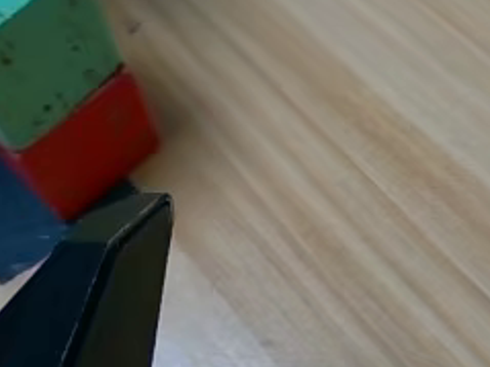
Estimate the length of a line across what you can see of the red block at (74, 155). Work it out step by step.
Actual span ≈ 4.1 cm
Opposite edges: (26, 181), (148, 117)
Span in pixels = √((148 - 26)² + (181 - 117)²) = 138 px
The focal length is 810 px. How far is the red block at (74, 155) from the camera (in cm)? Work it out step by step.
Distance = focal length · actual span / span in pixels = 810 · 4.1 / 138 = 24.1 cm
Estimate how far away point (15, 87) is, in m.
0.20
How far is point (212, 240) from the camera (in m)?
0.24
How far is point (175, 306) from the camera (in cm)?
23.2
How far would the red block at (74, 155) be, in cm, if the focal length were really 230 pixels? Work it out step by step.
Distance = focal length · actual span / span in pixels = 230 · 4.1 / 138 = 6.8 cm
